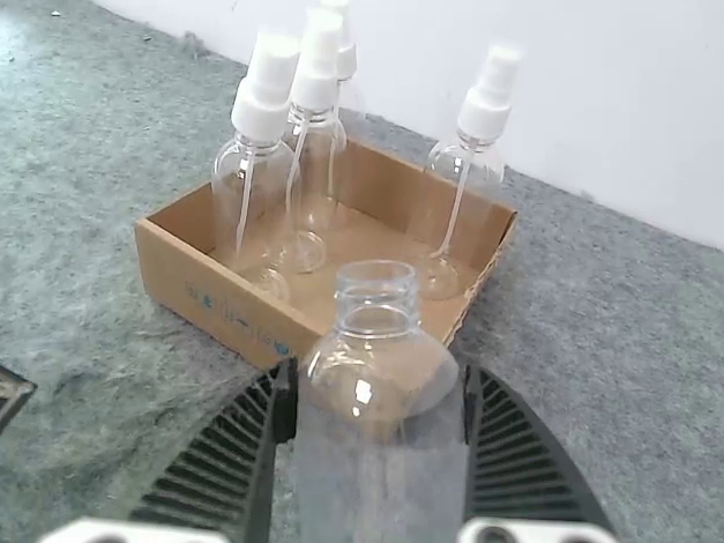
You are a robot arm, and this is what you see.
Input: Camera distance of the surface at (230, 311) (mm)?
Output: 249 millimeters
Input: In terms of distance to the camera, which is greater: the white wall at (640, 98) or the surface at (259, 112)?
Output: the white wall at (640, 98)
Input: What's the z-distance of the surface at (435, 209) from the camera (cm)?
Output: 31.6 centimeters
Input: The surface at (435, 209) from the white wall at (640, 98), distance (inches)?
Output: 8.1 inches
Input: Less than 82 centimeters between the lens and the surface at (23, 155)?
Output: yes
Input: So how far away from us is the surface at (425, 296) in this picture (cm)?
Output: 31.6 centimeters
